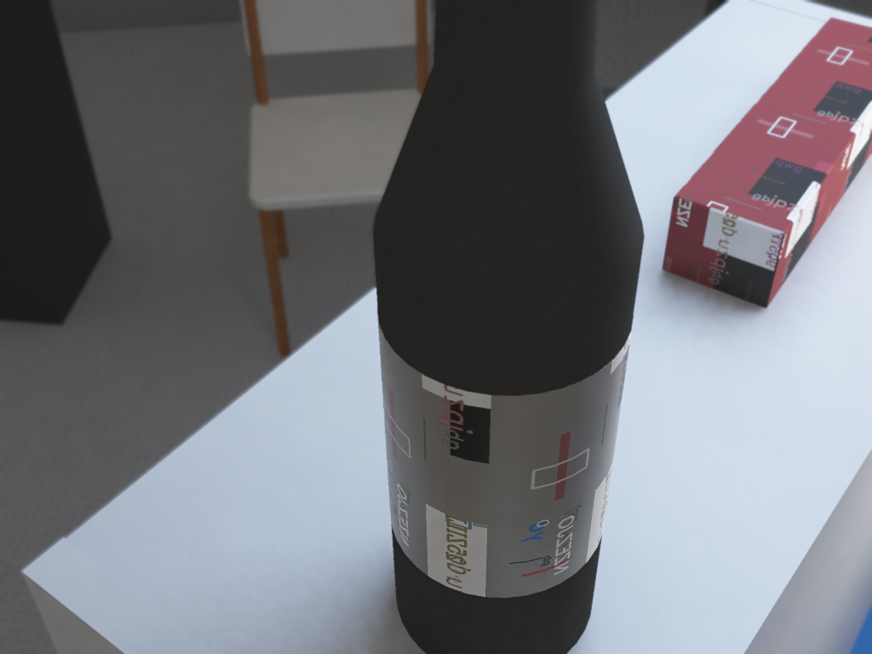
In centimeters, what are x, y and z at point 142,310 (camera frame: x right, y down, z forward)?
(-73.3, -4.1, 276.0)

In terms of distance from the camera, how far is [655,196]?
489mm

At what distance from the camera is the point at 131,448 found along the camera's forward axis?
7.932 feet

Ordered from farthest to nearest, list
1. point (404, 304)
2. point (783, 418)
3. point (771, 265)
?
1. point (771, 265)
2. point (783, 418)
3. point (404, 304)

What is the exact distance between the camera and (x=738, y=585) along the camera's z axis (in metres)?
0.337

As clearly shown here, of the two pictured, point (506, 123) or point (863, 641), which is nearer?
point (506, 123)

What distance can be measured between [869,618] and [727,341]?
27.02 inches

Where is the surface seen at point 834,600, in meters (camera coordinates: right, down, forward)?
(0.190, 0.131, 0.527)

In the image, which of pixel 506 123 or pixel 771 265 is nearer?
pixel 506 123

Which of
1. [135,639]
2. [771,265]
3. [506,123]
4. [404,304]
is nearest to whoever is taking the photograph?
[506,123]

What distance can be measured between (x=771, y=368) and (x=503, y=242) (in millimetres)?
223

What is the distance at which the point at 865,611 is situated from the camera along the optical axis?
824 mm

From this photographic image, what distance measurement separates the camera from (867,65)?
0.499 meters

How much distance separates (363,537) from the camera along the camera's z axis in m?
0.353

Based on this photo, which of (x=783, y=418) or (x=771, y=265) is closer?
(x=783, y=418)

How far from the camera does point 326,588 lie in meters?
0.338

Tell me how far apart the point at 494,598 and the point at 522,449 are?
58mm

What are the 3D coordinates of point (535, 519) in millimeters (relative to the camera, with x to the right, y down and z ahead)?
(24, 47, 268)

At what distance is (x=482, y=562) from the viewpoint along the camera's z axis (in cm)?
27.9

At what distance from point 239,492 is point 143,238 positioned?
2.730 meters

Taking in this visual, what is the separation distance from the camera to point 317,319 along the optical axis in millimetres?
2726

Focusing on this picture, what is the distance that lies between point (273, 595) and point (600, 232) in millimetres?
173

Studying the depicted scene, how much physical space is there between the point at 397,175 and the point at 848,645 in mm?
718
